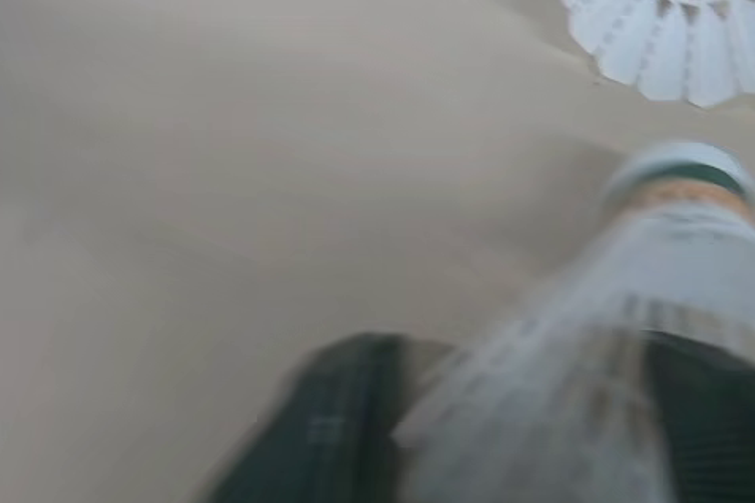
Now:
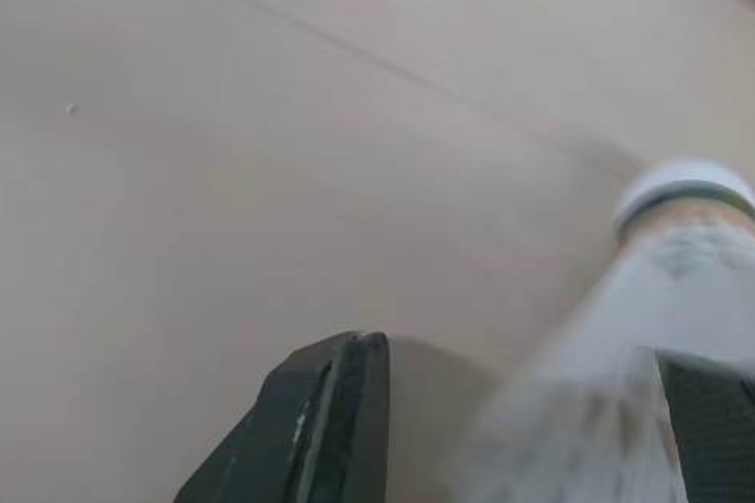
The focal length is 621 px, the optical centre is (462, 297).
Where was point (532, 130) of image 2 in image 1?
out of view
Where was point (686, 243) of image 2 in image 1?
moved
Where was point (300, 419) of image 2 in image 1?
on the gripper
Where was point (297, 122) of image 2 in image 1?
out of view
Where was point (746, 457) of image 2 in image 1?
on the gripper
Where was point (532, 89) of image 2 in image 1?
out of view
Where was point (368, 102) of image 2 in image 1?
out of view
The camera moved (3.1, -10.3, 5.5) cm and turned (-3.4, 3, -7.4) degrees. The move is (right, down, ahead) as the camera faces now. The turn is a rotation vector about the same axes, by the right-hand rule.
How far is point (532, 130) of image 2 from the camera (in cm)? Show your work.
Match in image 1: out of view, so can't triangulate
Depth ≈ 13.1 cm
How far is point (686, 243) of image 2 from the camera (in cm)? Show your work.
Match in image 1: it moved, so can't triangulate
Depth ≈ 10.9 cm
